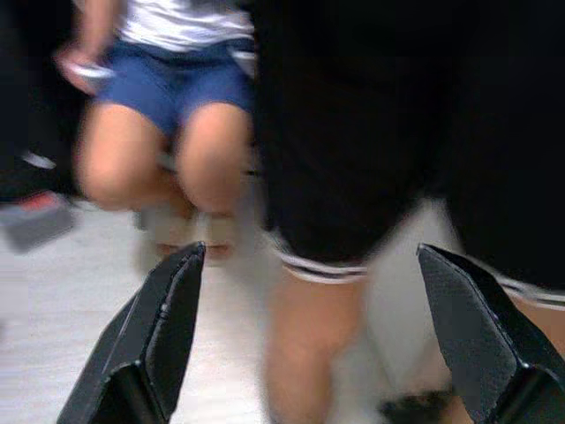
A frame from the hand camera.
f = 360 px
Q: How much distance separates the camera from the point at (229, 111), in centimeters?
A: The camera is 78.4 cm from the point at (229, 111).
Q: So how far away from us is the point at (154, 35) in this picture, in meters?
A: Roughly 0.840 m.
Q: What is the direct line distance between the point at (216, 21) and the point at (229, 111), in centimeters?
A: Looks like 24.5 cm.
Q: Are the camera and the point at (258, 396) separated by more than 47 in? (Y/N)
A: N
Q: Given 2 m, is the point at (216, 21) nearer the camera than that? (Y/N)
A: Y
